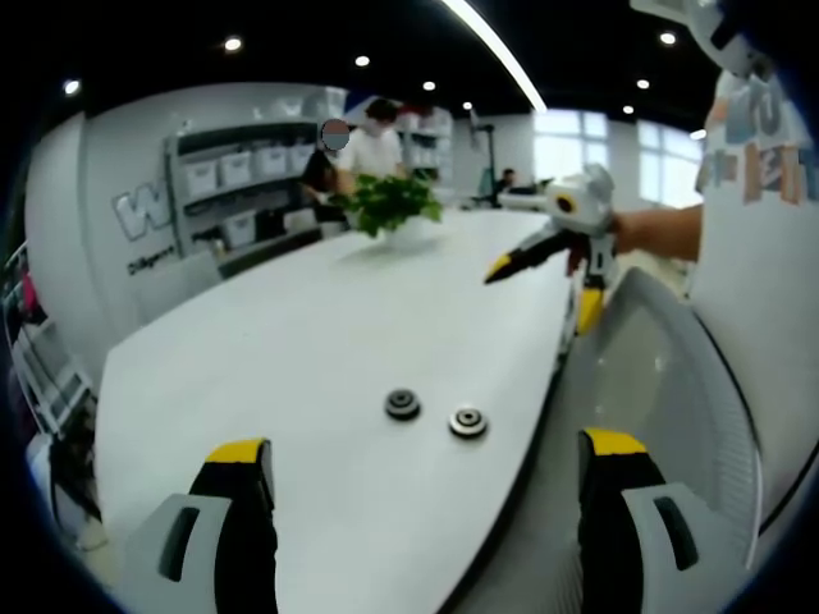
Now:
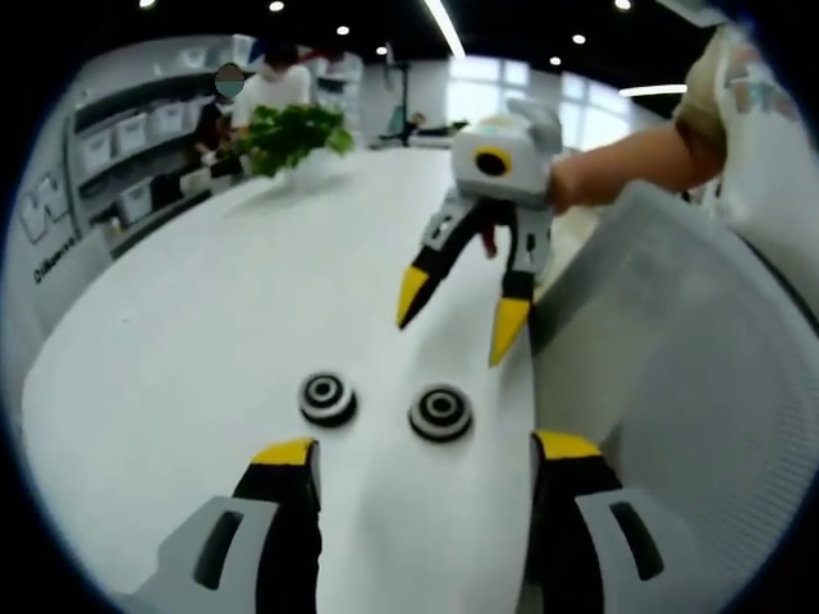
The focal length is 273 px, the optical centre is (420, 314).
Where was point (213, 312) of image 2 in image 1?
[327, 342]
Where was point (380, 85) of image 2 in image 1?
[468, 144]
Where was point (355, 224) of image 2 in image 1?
[441, 289]
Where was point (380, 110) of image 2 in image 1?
[470, 170]
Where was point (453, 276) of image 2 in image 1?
[505, 337]
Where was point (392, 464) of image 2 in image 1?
[432, 446]
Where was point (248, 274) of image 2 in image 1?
[356, 319]
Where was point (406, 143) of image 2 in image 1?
[496, 204]
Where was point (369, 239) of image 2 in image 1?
[450, 303]
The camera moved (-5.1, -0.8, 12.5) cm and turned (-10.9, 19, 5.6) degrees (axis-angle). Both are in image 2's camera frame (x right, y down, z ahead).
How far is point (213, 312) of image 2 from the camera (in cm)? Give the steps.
Same point in image 1: (327, 342)
Lens distortion: too large to triangulate
Estimated depth ≈ 27.6 cm
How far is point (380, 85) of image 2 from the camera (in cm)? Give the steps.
Same point in image 1: (468, 144)
Lens distortion: too large to triangulate
Estimated depth ≈ 344.6 cm
